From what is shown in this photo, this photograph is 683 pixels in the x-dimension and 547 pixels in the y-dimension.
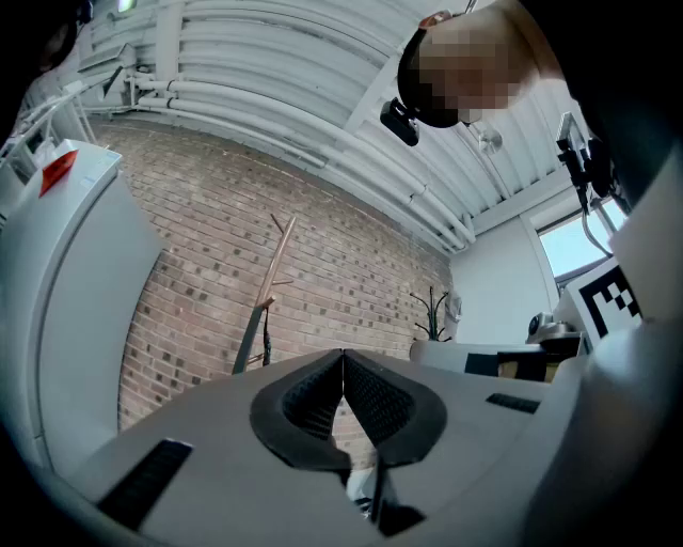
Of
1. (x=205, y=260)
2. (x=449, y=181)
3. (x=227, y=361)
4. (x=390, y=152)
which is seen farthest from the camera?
(x=449, y=181)

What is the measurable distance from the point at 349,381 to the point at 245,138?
171.8 centimetres

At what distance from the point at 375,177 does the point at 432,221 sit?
0.75 metres

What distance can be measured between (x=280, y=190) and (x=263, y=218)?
286mm

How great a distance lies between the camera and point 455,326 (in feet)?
2.80

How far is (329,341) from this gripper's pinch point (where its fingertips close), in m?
0.87

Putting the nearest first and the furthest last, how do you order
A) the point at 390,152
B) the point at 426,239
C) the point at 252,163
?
the point at 252,163, the point at 390,152, the point at 426,239

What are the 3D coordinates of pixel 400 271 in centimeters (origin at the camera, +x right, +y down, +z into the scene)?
(51.9, -0.4, 138.9)

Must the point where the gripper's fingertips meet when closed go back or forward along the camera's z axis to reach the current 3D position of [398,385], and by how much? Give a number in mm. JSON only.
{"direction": "back", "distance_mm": 49}

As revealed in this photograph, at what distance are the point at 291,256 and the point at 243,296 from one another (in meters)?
0.36

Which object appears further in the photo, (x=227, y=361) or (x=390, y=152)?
(x=390, y=152)

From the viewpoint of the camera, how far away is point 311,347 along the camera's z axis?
838 mm

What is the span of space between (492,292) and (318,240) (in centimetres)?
190.4

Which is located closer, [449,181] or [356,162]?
[356,162]

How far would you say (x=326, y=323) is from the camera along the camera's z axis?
92.3 centimetres

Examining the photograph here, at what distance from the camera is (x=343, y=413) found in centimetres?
79.1

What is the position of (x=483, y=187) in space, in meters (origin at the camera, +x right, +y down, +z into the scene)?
(1.624, -0.977, 1.371)

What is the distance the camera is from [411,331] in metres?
1.23

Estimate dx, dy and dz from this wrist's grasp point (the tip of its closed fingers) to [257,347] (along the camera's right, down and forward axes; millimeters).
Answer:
(-434, 326, 603)

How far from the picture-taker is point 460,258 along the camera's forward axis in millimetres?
1881

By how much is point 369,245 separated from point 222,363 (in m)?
1.25

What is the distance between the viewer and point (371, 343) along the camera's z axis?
1027 millimetres

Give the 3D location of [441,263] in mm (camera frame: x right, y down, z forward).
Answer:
(1243, -114, 1846)

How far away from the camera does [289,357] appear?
30.31 inches

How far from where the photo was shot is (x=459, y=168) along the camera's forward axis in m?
1.28

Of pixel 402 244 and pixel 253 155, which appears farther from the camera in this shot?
pixel 402 244

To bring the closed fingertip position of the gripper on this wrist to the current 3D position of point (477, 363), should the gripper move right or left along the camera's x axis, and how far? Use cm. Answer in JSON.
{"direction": "right", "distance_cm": 8.5}
